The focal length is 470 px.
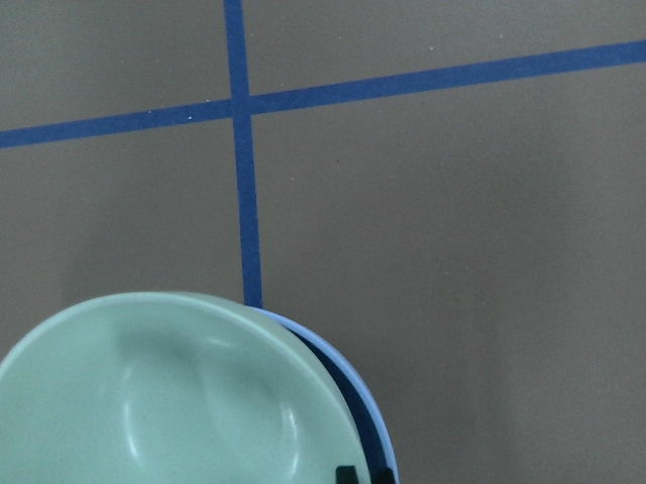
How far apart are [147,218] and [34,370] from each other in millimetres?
99

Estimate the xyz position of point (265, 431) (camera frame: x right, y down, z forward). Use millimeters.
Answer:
(-24, 79, 192)

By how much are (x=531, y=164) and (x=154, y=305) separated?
178 millimetres

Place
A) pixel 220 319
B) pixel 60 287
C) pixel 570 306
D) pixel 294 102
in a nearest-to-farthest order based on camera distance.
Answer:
1. pixel 220 319
2. pixel 570 306
3. pixel 294 102
4. pixel 60 287

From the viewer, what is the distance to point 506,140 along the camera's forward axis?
221mm

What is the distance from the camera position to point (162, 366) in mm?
194

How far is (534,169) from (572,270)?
0.164 ft

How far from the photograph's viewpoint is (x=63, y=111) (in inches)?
10.44

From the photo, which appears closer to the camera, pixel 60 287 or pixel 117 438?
pixel 117 438

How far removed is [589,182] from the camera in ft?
0.702

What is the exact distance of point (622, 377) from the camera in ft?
0.688

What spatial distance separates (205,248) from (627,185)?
0.206m

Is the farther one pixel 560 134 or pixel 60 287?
pixel 60 287

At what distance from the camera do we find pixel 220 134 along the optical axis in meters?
0.247

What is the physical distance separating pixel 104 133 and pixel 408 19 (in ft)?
0.571

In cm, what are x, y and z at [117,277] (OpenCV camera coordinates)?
(-11.3, 2.1, 25.7)

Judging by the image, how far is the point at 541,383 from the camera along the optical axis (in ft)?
0.709

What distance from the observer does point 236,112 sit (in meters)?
0.246

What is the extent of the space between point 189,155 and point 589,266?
206 millimetres

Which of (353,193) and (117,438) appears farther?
(353,193)

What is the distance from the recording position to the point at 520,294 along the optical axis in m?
0.219

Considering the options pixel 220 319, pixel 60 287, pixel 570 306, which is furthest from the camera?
pixel 60 287

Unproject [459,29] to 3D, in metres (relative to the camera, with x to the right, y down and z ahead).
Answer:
(0.066, -0.102, 0.226)
